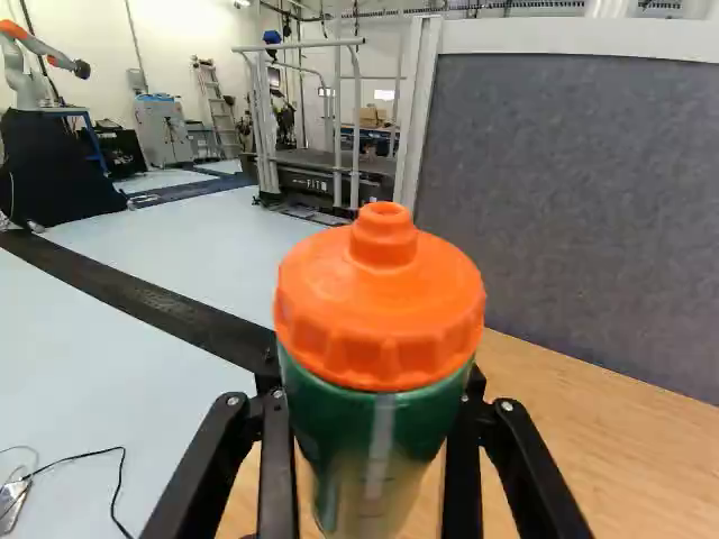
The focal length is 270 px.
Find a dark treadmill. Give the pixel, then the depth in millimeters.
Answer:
(327, 183), 2709 millimeters

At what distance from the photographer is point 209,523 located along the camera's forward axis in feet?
0.29

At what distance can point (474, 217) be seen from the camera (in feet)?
1.65

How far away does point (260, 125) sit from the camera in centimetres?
269.2

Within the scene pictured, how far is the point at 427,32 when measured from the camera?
0.41m

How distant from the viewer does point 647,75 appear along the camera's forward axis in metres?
0.33

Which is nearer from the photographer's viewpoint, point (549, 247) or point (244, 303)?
point (549, 247)

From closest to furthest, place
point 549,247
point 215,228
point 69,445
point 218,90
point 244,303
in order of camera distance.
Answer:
point 549,247 → point 69,445 → point 244,303 → point 215,228 → point 218,90

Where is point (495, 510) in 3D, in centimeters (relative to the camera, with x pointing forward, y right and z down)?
(29.4, 14.3, 25.7)

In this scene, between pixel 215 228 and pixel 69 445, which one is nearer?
pixel 69 445

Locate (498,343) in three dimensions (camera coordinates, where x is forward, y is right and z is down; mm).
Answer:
(526, 255, 122)

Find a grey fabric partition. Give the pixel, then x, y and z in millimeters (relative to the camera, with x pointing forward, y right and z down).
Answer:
(573, 202), at (423, 328, -126)

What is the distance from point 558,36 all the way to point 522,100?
80 mm

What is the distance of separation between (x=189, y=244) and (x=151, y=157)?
3.67m

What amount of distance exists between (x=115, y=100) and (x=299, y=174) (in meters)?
3.86

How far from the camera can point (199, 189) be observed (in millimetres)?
3954

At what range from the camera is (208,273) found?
6.576ft

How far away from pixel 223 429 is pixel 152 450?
1.26m

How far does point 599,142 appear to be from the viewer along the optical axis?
0.38 m
